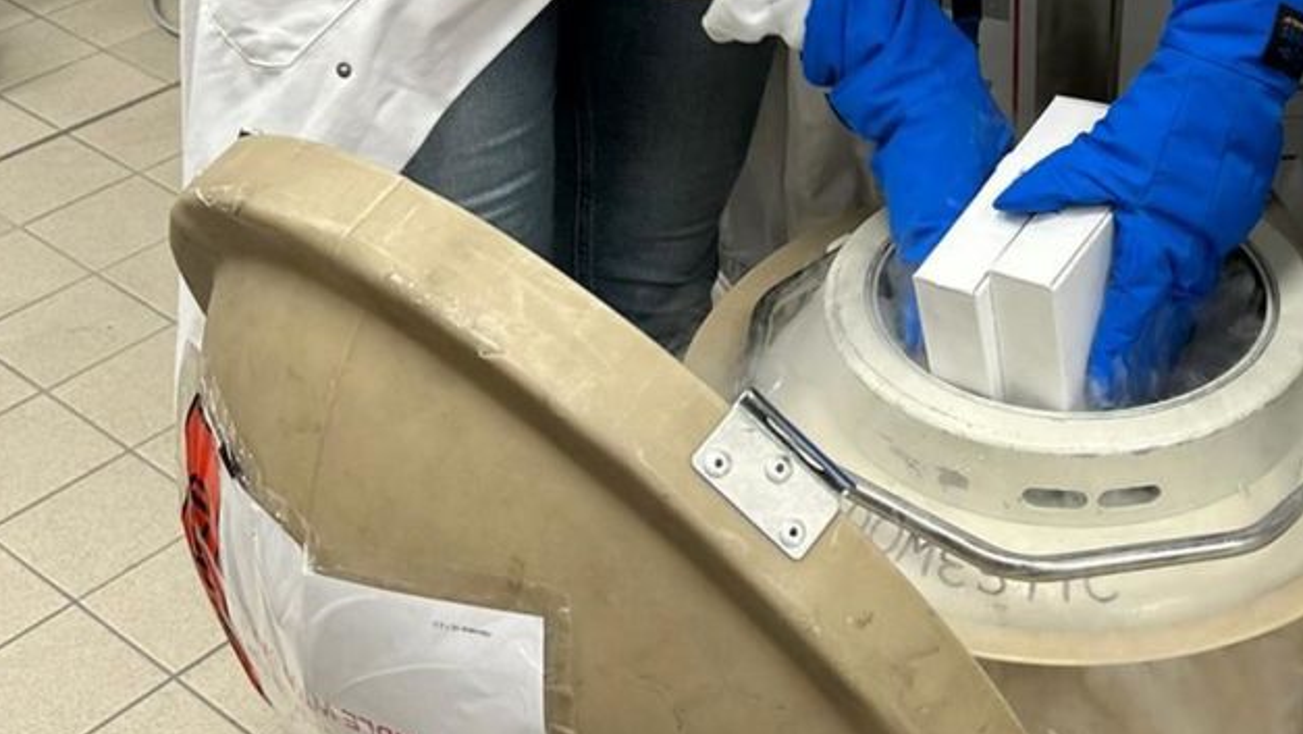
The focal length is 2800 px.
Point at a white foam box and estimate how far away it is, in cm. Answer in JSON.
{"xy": [981, 256], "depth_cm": 149.8}
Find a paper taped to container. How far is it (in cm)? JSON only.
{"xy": [400, 687], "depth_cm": 129.7}
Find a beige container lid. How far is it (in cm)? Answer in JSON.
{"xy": [614, 554], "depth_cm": 122.3}
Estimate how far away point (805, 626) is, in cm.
119.9
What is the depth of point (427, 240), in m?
1.22
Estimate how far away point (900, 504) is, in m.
1.46
